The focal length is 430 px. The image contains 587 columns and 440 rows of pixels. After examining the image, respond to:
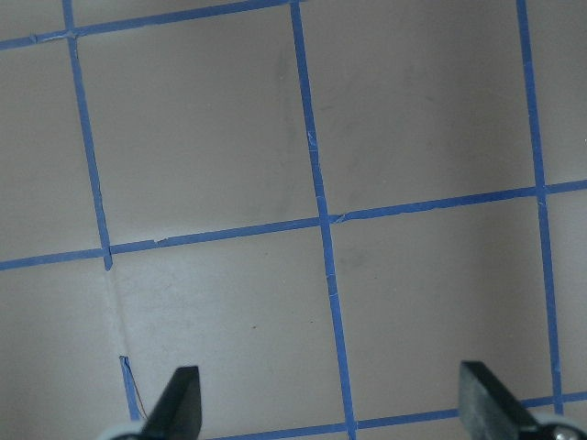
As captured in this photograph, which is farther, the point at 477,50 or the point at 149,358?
the point at 149,358

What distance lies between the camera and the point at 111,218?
476 mm

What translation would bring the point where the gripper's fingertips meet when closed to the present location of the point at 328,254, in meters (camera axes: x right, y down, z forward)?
(0.025, -0.019, 0.315)

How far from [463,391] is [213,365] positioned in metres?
0.393

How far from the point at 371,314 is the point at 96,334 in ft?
1.031

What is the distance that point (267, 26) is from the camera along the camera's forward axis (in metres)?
0.455

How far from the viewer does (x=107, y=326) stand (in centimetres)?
48.6

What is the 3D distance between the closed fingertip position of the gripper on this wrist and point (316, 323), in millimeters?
327

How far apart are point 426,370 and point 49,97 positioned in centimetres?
51.8

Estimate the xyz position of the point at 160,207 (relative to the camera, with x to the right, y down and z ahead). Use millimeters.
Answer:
(-149, -14, 474)

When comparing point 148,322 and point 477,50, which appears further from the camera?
point 148,322

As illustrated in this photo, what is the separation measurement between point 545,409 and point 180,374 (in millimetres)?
502

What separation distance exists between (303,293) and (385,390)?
14.6 centimetres

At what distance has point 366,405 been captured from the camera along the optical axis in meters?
0.489

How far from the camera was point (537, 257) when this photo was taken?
470mm

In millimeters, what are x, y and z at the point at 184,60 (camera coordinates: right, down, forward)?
(-119, -171, 459)

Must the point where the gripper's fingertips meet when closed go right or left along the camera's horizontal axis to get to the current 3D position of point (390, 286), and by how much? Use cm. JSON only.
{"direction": "right", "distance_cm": 9.4}

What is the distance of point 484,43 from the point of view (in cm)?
45.2

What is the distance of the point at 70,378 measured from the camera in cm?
49.2

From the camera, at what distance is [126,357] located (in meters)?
0.489

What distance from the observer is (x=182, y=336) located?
1.594 feet

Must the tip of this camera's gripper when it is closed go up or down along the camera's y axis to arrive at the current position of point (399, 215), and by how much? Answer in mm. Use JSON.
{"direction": "up", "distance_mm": 62}

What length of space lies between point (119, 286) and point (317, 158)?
0.265 metres

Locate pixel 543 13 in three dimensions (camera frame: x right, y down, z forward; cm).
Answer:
(26.3, -21.9, 44.8)
